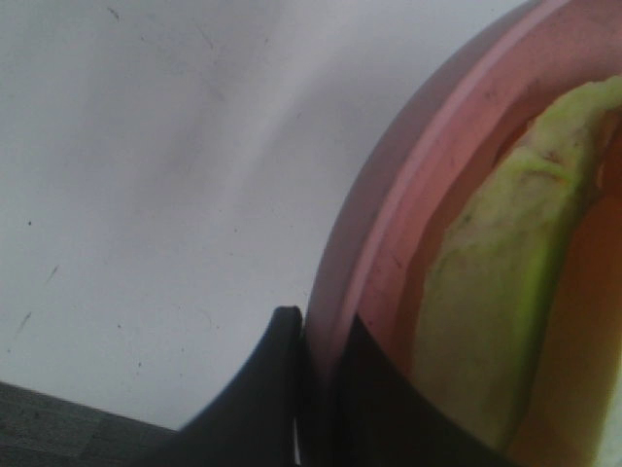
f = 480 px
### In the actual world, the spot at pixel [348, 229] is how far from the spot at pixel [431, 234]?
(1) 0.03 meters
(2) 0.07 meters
(1)

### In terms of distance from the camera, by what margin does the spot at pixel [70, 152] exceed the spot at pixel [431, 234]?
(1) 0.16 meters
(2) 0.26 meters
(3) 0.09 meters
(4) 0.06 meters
(3)

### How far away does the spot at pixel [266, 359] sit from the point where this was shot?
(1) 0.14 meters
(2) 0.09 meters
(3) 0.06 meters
(2)

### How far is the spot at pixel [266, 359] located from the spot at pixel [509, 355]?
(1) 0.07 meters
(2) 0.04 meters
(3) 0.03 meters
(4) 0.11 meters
(1)

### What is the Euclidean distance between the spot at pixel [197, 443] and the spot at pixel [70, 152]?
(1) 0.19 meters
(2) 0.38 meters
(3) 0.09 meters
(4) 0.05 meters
(1)

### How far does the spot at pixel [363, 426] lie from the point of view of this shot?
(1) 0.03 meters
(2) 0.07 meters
(2)

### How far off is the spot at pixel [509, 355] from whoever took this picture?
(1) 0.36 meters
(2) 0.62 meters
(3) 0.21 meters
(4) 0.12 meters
(4)

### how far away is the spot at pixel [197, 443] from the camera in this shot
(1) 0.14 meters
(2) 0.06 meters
(2)

